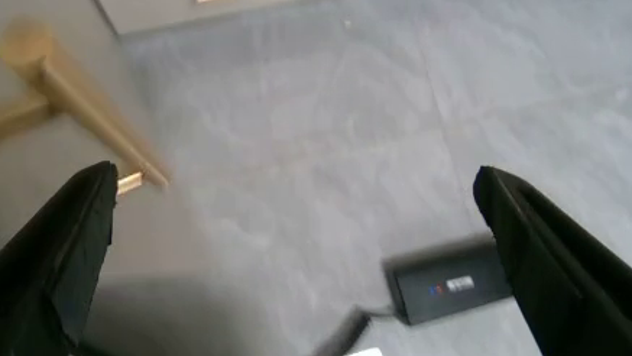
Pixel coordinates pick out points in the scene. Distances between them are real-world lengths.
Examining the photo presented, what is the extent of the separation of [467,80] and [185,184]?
1.783ft

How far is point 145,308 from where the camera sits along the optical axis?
0.763 metres

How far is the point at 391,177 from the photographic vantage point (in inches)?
33.48

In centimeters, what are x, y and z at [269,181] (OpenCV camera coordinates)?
(-8.3, 0.6, 82.5)

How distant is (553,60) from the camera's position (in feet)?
3.038

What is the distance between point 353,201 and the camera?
0.835m

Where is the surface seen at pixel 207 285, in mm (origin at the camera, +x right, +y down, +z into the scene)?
(-185, 182, 781)

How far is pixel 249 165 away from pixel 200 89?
0.167 meters

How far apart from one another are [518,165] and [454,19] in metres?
0.294

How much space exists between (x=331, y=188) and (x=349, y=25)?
12.16 inches

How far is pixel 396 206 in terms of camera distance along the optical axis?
842 mm

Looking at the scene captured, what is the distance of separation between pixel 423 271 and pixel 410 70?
364 mm

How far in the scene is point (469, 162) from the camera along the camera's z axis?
87.2cm

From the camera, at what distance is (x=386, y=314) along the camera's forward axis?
805mm

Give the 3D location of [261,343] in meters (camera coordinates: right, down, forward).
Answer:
(-0.093, 0.275, 0.775)

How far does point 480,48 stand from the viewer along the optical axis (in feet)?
3.007

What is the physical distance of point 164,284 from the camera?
775mm

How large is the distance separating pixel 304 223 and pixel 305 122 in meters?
0.181
